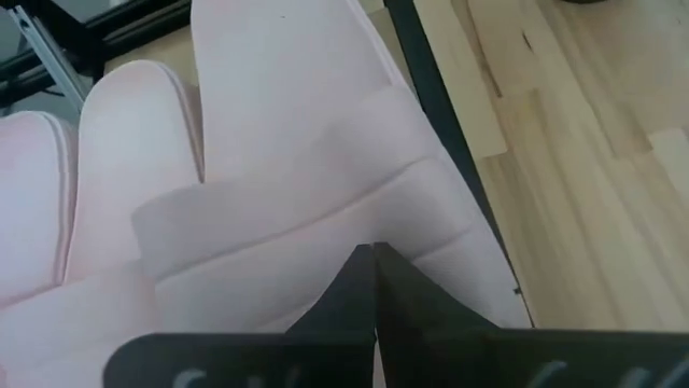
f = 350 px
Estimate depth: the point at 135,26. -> Along the camera's viewing axis, the point at 135,26 is 40.2 cm out.
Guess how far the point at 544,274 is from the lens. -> Relative to the camera, the point at 544,274 sits at a depth of 24.5 cm.
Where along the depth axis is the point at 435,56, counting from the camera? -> The distance from the camera to the point at 435,56 comes out to 30.4 cm.
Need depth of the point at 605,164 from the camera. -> The distance from the camera to the point at 605,164 is 25.1 cm.
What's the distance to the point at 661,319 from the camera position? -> The range from the camera to the point at 661,319 is 22.2 cm.
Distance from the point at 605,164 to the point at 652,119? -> From the point at 652,119 to the point at 605,164 it is 4.7 cm.
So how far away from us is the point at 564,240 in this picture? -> The point at 564,240 lies at roughly 24.7 cm from the camera.
